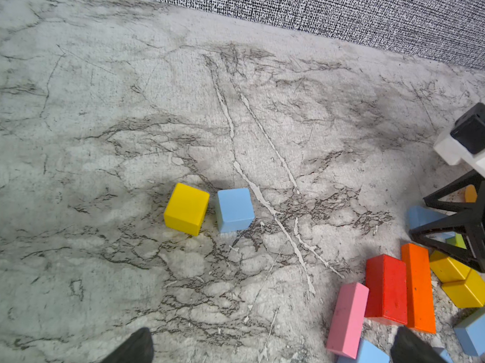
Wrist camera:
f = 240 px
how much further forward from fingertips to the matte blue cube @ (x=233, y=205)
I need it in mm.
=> Roughly 128mm.
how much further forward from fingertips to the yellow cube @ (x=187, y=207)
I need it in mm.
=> Roughly 115mm.
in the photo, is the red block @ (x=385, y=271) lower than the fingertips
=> No.
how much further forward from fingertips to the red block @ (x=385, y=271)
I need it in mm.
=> Roughly 123mm.
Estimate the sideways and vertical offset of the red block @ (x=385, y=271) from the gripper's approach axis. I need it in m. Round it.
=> You'd move 0.12m right and 0.08m down.
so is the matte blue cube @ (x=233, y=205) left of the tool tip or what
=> yes
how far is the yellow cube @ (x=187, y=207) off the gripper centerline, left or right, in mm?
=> Around 67mm left.
